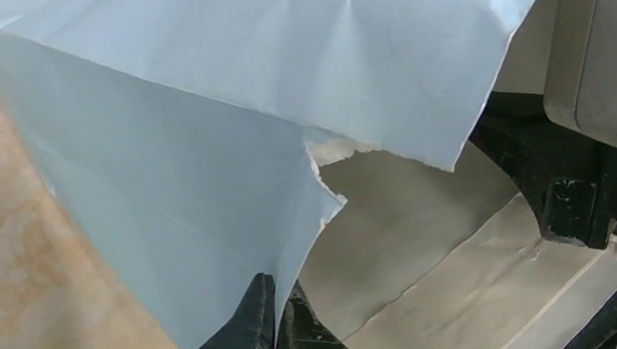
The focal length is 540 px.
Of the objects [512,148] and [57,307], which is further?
[57,307]

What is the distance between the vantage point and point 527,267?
224 millimetres

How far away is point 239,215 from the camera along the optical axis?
14.6cm

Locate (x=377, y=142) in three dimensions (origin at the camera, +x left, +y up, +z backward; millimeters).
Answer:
(-14, 6, -112)

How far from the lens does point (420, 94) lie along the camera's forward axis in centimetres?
10.9

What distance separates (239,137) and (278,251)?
3.1cm

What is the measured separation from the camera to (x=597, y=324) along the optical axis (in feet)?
1.435

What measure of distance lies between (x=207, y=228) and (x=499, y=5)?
0.321 ft

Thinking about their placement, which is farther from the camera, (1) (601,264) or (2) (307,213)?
(1) (601,264)

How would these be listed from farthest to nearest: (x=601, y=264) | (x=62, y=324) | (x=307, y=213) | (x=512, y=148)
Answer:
(x=62, y=324)
(x=601, y=264)
(x=512, y=148)
(x=307, y=213)

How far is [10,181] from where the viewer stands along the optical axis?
0.308 metres

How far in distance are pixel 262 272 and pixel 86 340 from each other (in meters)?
0.200

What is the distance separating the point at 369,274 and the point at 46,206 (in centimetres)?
19.7

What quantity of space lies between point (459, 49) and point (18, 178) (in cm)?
28.8

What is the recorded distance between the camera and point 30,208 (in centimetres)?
30.7

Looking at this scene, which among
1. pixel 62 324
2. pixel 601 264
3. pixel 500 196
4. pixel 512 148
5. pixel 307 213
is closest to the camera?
pixel 307 213

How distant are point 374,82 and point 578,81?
3.8 cm

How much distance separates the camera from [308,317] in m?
0.110

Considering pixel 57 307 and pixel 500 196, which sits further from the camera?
pixel 57 307

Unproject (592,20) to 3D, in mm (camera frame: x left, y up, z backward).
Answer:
(-48, 26, -96)

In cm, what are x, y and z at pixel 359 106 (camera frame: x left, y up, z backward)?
(-1.1, 1.4, -11.6)

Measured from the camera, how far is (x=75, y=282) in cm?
30.1

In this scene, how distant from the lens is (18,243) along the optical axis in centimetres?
29.7
